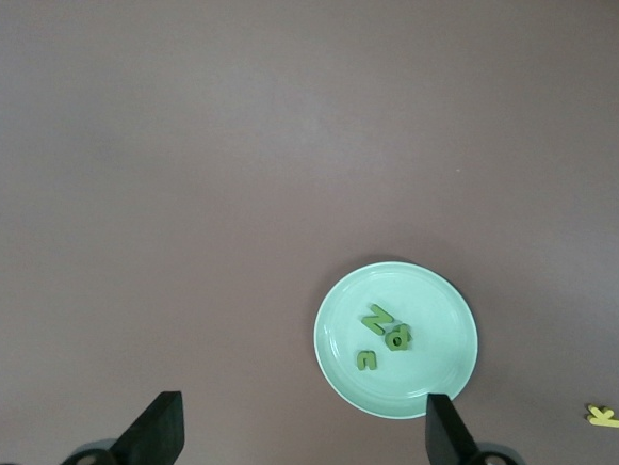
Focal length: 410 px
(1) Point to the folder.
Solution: folder not found
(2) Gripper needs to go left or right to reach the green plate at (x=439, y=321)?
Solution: right
